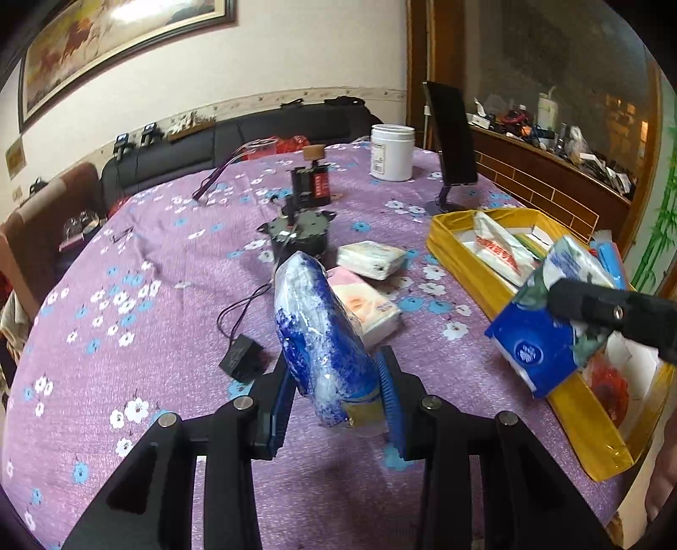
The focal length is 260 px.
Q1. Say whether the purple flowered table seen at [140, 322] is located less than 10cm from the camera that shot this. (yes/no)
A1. No.

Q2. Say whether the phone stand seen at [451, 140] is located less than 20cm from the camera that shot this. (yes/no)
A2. No.

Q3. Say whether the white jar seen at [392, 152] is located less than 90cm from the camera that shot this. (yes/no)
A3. Yes.

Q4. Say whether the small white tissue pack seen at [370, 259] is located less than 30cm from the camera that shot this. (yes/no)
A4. Yes.

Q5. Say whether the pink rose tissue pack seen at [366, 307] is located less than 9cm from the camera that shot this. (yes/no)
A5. No.

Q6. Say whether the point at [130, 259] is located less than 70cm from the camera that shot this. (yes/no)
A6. Yes.

